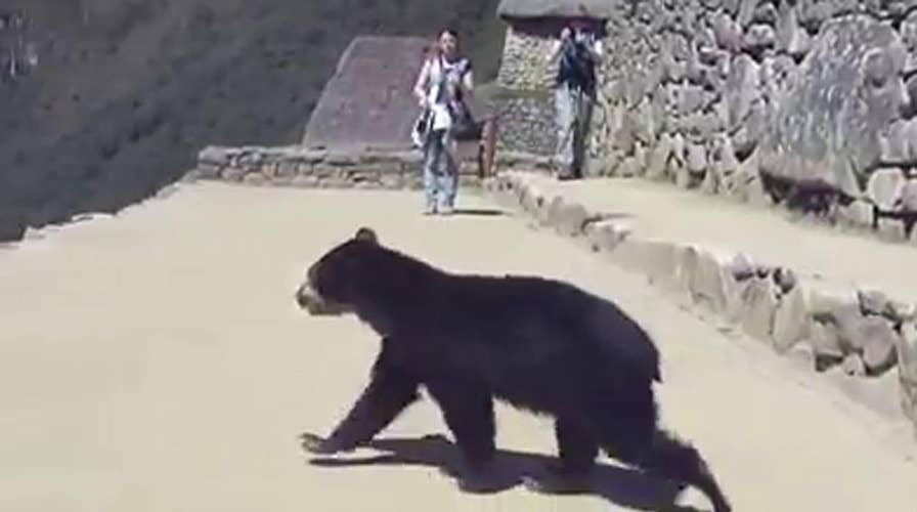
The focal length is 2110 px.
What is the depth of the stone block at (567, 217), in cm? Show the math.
Opposite edges: (577, 202), (561, 233)
Actual size ≈ 26.9 cm
Apparent size = √((577 − 561)² + (233 − 202)²) = 35 px
Distance from the camera = focal length × actual size / apparent size = 2110 × 26.9 / 35 = 1621.7 cm
